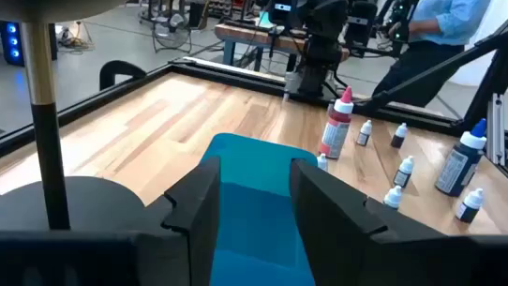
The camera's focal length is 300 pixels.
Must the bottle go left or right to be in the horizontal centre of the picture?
left

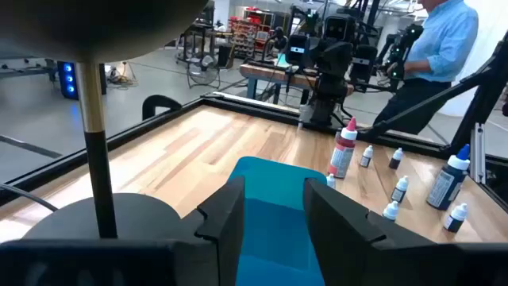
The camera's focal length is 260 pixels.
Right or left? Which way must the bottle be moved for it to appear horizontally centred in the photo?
left

